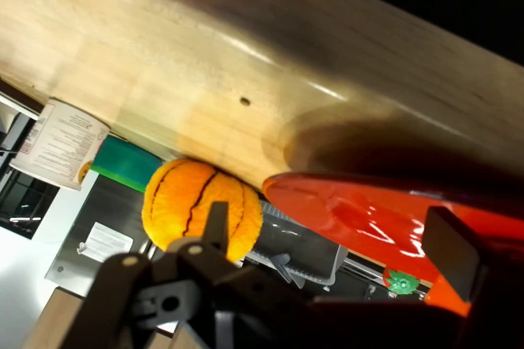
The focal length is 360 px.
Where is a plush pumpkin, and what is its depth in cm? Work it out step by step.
Position in the image: (188, 184)
Endpoints: (144, 199), (262, 218)
Size in pixels = sqrt((262 - 144)^2 + (218 - 199)^2) = 120 px
Real size ≈ 12.9 cm
Depth = focal length * real size / size in pixels = 360 * 12.9 / 120 = 38.7 cm
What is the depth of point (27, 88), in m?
0.398
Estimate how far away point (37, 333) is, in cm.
250.0
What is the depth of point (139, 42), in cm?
14.8
